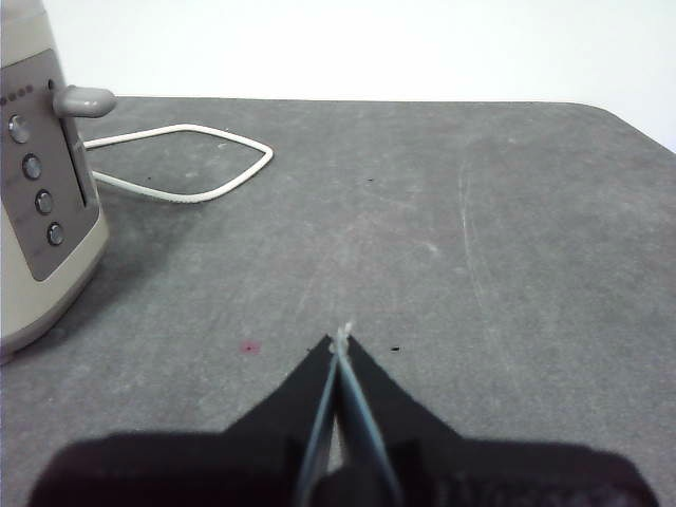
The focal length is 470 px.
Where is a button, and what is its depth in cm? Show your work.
Pixel: (19, 129)
Endpoints: (15, 115), (23, 142)
Span in pixels = √((23 − 15)² + (142 − 115)²) = 28 px
Physical span ≈ 1.4 cm
Distance = focal length × physical span / span in pixels = 470 × 1.4 / 28 = 23.5 cm
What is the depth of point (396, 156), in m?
0.545
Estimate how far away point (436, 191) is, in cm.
47.1
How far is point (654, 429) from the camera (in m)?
0.246
